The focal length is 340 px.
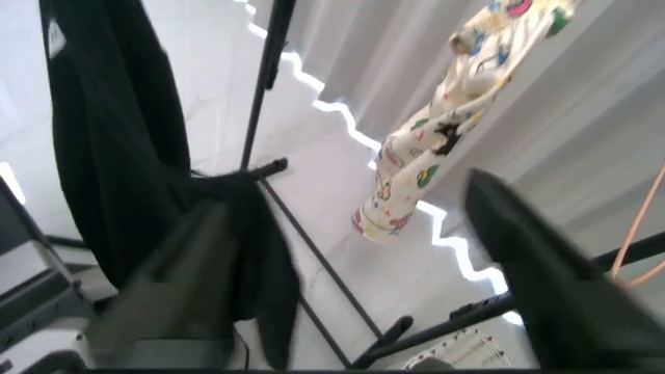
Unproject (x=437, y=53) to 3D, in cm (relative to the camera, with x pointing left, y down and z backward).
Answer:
(-36.2, -44.8, -112.8)

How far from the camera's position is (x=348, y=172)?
4.603 feet

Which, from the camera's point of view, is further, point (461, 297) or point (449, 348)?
point (461, 297)

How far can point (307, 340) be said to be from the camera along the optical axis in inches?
39.67

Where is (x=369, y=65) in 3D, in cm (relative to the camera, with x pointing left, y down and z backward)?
(-15.9, -49.4, -137.7)

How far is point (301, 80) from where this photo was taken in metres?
1.592

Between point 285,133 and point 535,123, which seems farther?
point 285,133

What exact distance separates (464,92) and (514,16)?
0.077 m

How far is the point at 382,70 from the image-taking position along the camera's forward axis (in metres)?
1.330

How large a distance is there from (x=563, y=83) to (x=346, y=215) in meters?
0.796

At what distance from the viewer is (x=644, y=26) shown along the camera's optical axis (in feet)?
2.414

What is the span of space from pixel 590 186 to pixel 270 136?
1.104 meters

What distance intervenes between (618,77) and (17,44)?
193.0 cm

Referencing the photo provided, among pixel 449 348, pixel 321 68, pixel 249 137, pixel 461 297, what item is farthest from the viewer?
pixel 321 68

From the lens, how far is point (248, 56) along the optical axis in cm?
156.2

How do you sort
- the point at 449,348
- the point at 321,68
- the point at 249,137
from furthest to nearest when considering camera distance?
1. the point at 321,68
2. the point at 249,137
3. the point at 449,348

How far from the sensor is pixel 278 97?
149.9cm

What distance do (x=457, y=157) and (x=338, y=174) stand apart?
46.6 cm

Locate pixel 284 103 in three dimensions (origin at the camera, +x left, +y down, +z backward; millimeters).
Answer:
(205, -368, -1490)

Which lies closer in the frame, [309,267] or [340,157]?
[309,267]

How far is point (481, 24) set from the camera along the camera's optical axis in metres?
0.332

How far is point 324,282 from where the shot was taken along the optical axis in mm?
1129

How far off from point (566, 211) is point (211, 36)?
1596 millimetres
